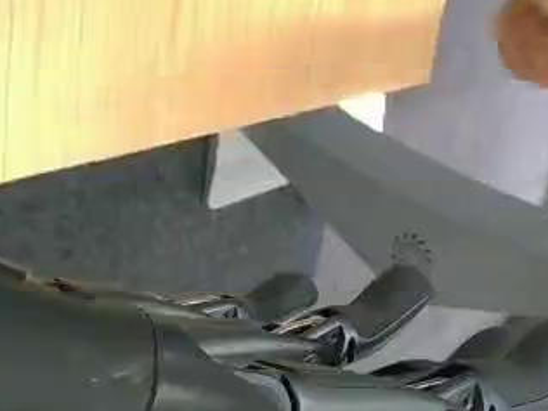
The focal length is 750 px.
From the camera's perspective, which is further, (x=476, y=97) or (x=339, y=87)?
(x=476, y=97)

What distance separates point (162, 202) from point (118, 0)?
1.170 m

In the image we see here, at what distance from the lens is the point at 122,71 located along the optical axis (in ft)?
1.382

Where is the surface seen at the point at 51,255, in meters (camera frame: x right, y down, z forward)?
(-0.386, 0.084, 1.413)

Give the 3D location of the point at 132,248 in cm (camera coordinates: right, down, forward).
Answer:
(-27.1, 8.1, 155.5)

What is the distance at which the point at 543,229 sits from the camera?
1.238 m

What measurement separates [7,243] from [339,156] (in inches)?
22.91

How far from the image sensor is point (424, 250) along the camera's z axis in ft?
4.327

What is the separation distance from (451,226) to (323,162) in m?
0.284

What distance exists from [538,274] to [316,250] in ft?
3.131

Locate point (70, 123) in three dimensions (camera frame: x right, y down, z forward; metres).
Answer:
(-0.105, -0.044, 0.412)

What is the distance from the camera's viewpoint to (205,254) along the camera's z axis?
1.732 m

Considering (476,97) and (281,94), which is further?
(476,97)

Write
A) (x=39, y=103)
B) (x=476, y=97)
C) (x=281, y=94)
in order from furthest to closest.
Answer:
(x=476, y=97), (x=281, y=94), (x=39, y=103)

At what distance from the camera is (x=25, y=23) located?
1.212 feet

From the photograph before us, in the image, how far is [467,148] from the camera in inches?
98.10

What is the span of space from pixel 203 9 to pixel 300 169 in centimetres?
101.8

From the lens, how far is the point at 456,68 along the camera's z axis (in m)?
2.213

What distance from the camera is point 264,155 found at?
1.512 meters

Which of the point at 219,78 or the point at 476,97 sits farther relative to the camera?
the point at 476,97

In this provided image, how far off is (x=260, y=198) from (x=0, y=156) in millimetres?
1405

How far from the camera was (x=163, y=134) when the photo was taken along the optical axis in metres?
0.463

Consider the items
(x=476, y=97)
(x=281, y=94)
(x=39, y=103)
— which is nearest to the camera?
(x=39, y=103)
